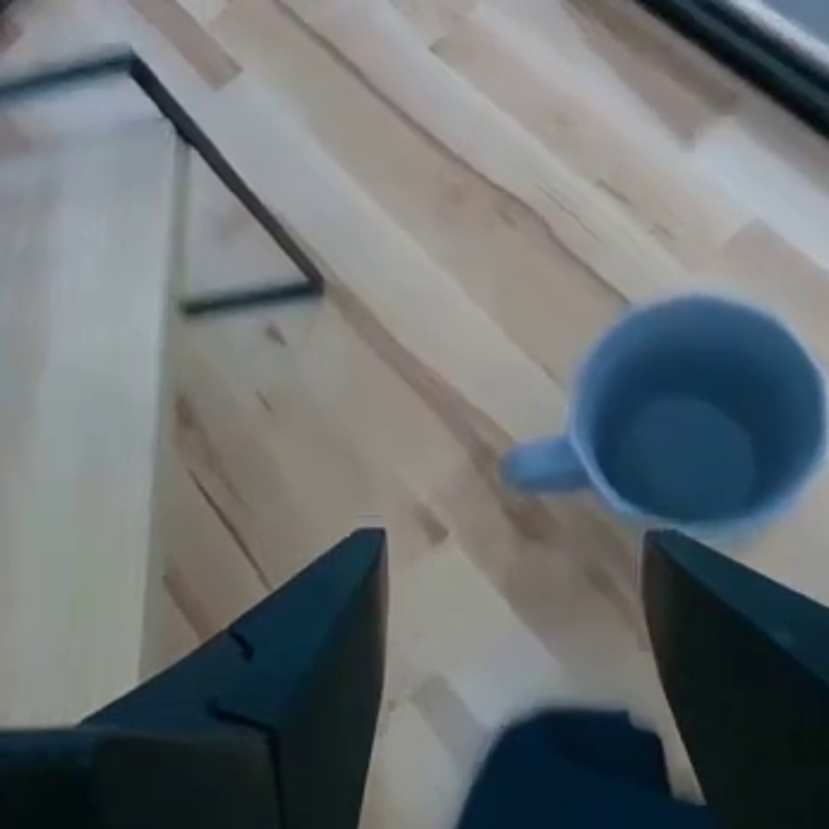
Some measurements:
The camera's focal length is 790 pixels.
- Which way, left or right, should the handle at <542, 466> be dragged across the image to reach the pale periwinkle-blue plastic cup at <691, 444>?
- right
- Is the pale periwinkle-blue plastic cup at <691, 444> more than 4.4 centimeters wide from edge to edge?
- yes
